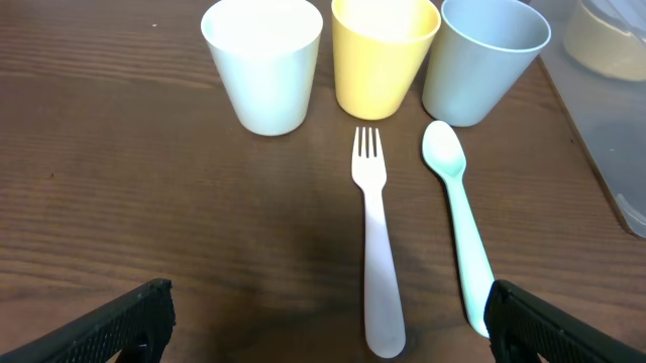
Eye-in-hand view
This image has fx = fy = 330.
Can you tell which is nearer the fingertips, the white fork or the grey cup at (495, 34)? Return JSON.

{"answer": "white fork"}

